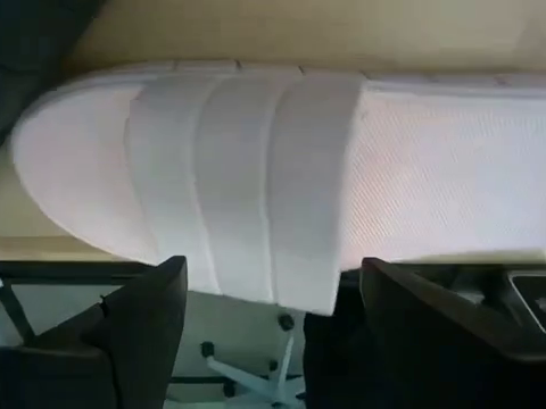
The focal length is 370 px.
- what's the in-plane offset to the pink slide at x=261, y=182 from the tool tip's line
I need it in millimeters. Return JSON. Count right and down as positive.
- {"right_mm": -4, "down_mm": -21}
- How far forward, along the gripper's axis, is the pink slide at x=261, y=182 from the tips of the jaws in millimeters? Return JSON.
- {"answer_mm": 22}
